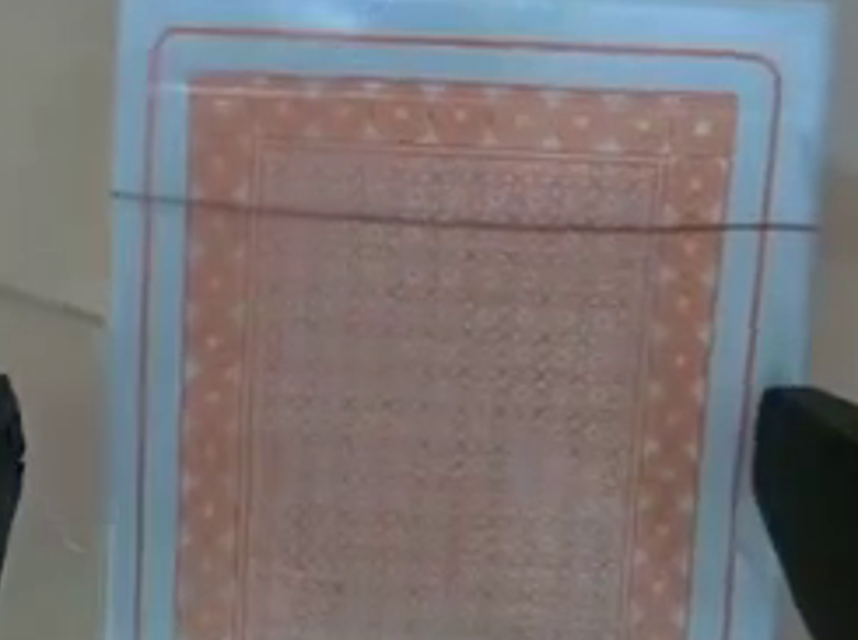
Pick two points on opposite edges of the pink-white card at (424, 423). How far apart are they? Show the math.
Physical size ≈ 6.3 cm
Opposite edges: (114, 416), (748, 432)
Size in pixels = √((748 - 114)² + (432 - 416)²) = 634 px
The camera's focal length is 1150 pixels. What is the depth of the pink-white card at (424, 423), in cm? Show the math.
Distance from the camera = focal length × physical size / size in pixels = 1150 × 6.3 / 634 = 11.4 cm
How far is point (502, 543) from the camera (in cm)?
11.1
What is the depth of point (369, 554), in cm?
11.2
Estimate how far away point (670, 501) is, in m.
0.111
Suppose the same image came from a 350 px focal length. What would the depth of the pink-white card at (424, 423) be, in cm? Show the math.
Distance from the camera = focal length × physical size / size in pixels = 350 × 6.3 / 634 = 3.5 cm
